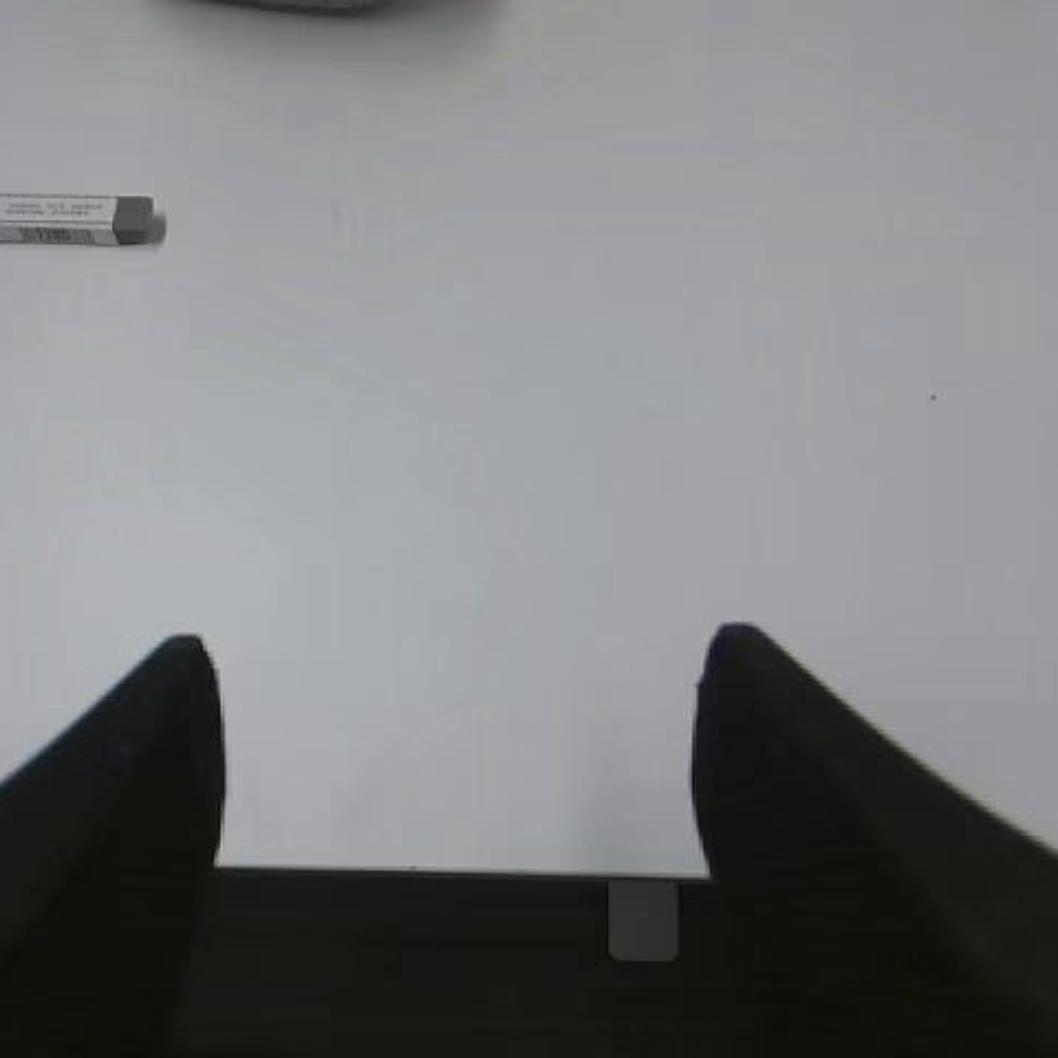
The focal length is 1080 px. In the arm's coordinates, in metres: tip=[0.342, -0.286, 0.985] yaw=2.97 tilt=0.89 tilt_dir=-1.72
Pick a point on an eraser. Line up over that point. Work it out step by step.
Eraser: pixel (14, 219)
Spot straight below the gripper: (475, 905)
Offset right in the picture ≈ -0.159 m
Offset up in the picture ≈ 0.232 m
Picture right, in the arm's axes = (cos(yaw), sin(yaw)) = (cos(2.97), sin(2.97)) = (-0.985, 0.171)
Picture up, in the arm's axes = (-sin(yaw), cos(yaw)) = (-0.171, -0.985)
Move = offset right · picture right + offset up · picture up = -0.159 · (-0.985, 0.171) + 0.232 · (-0.171, -0.985) = (0.117, -0.256) m
Target = tip + move = (0.342, -0.286) + (0.117, -0.256) = (0.459, -0.542) m
Distance to move = √(0.117² + (-0.256)²) = 0.281 m
Lined up before the move (within 0.02 m)? 0.281 ≥ 0.02, so no
